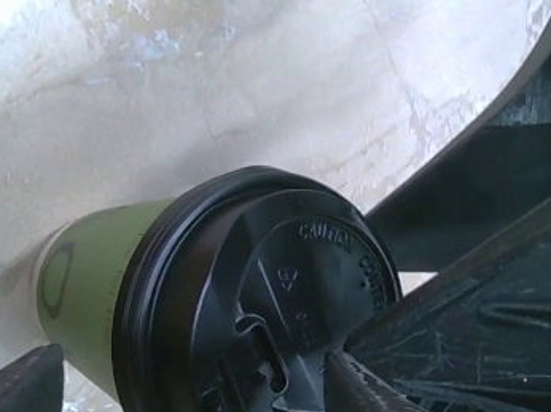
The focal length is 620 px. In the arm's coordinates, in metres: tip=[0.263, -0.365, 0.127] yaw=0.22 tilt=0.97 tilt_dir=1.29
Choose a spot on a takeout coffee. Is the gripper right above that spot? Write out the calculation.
Takeout coffee: at (183, 326)
Where the gripper would land: (190, 361)
Offset right in the image ~ -0.004 m
Offset up in the image ~ 0.009 m
Image right, in the arm's axes = (cos(yaw), sin(yaw)) = (cos(0.22), sin(0.22)) = (0.976, 0.218)
Image up, in the arm's axes = (-sin(yaw), cos(yaw)) = (-0.218, 0.976)
Move = offset right * image right + offset up * image up = -0.004 * (0.976, 0.218) + 0.009 * (-0.218, 0.976) = (-0.006, 0.008) m
New position = tip + move = (0.263, -0.365) + (-0.006, 0.008) = (0.257, -0.357) m
Distance to move = sqrt((-0.006)**2 + 0.008**2) = 0.010 m
Lined up (within 0.02 m)? 0.010 < 0.02, so yes
